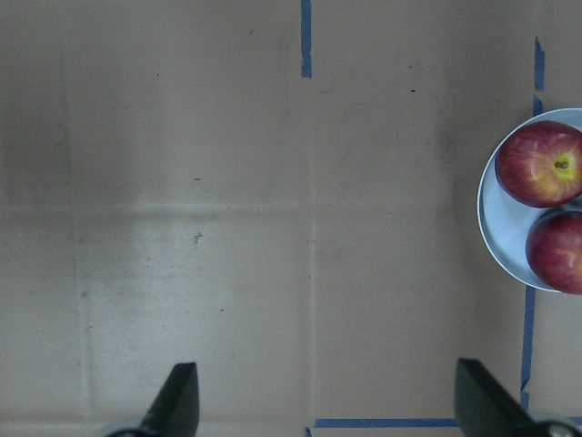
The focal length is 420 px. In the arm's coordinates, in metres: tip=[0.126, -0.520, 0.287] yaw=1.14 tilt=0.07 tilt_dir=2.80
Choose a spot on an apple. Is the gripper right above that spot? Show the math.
Apple: pixel (538, 161)
Where the gripper would land: (308, 266)
Offset right in the picture ~ 0.196 m
Offset up in the picture ~ 0.098 m
Picture right, in the arm's axes = (cos(yaw), sin(yaw)) = (cos(1.14), sin(1.14)) = (0.418, 0.909)
Picture up, in the arm's axes = (-sin(yaw), cos(yaw)) = (-0.909, 0.418)
Move = offset right * picture right + offset up * picture up = 0.196 * (0.418, 0.909) + 0.098 * (-0.909, 0.418) = (-0.007, 0.219) m
Target = tip + move = (0.126, -0.520) + (-0.007, 0.219) = (0.119, -0.301) m
Length of the move = sqrt((-0.007)**2 + 0.219**2) = 0.219 m
Lined up (within 0.02 m)? 0.219 >= 0.02, so no
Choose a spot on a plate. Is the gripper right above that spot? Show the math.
Plate: pixel (506, 220)
Where the gripper would land: (308, 266)
Offset right in the picture ~ 0.199 m
Offset up in the picture ~ 0.045 m
Picture right, in the arm's axes = (cos(yaw), sin(yaw)) = (cos(1.14), sin(1.14)) = (0.418, 0.909)
Picture up, in the arm's axes = (-sin(yaw), cos(yaw)) = (-0.909, 0.418)
Move = offset right * picture right + offset up * picture up = 0.199 * (0.418, 0.909) + 0.045 * (-0.909, 0.418) = (0.042, 0.200) m
Target = tip + move = (0.126, -0.520) + (0.042, 0.200) = (0.168, -0.320) m
Length of the move = sqrt(0.042**2 + 0.200**2) = 0.204 m
Lined up (within 0.02 m)? 0.204 >= 0.02, so no
